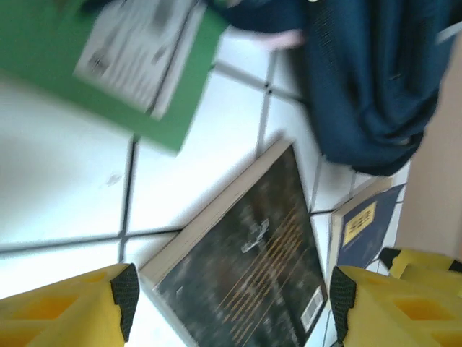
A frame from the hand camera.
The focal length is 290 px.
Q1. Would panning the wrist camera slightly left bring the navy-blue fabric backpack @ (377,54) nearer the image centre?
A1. no

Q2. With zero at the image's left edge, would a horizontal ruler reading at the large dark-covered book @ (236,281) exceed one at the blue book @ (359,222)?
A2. no

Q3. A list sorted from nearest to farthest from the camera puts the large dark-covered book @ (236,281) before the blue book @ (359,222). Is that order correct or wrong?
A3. correct

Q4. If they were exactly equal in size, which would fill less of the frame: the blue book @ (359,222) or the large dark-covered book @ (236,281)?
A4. the blue book

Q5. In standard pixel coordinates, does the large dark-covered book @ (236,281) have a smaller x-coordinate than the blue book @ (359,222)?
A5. yes

